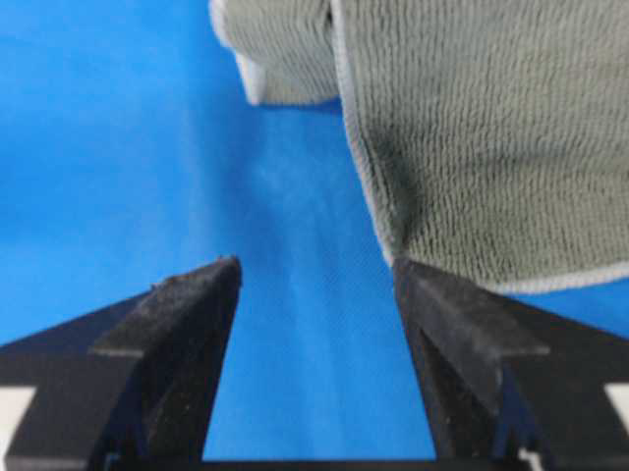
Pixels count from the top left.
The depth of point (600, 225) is 22.6 cm.
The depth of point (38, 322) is 24.5 cm.
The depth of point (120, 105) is 25.1 cm.
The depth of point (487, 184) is 23.0 cm.
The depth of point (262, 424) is 23.3 cm.
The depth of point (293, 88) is 23.4 cm.
